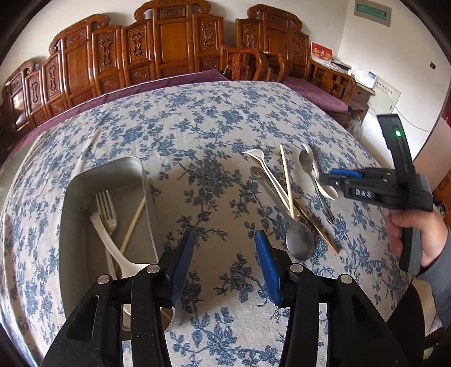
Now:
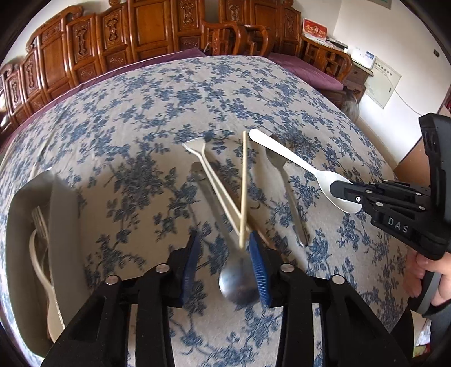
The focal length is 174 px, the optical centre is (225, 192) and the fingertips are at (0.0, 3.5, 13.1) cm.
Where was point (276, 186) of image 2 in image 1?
[308, 184]
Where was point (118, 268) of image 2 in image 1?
[202, 240]
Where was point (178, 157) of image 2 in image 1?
[238, 162]
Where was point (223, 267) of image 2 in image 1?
[285, 232]
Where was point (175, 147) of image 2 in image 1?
[234, 155]
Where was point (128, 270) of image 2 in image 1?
[213, 241]
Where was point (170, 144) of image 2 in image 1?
[230, 152]
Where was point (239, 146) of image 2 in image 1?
[280, 157]
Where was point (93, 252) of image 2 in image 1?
[174, 230]
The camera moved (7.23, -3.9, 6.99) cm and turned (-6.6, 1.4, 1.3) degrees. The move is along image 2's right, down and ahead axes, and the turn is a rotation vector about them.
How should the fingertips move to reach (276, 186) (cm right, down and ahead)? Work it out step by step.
Match in image 1: (308, 184)
Lens distortion: too large to triangulate
Depth by eye ≈ 19.6 cm
Right of the camera ≈ 5.9 cm
Down from the camera ≈ -0.7 cm
Offset = (right, down, depth) - fingertips = (5.9, -0.7, 19.6) - (0.0, 3.5, 13.1) = (5.9, -4.2, 6.5) cm
Would the fingertips close on that exact spot? no
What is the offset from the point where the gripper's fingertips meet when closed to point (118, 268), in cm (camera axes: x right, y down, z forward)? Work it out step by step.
Match in image 1: (202, 240)
Lens distortion: too large to triangulate
Depth by eye ≈ 13.3 cm
Right of the camera ≈ -10.3 cm
Down from the camera ≈ 7.4 cm
Offset = (right, down, depth) - fingertips = (-10.3, 7.4, 13.3) - (0.0, 3.5, 13.1) = (-10.3, 3.9, 0.2) cm
Would the fingertips close on that exact spot? no
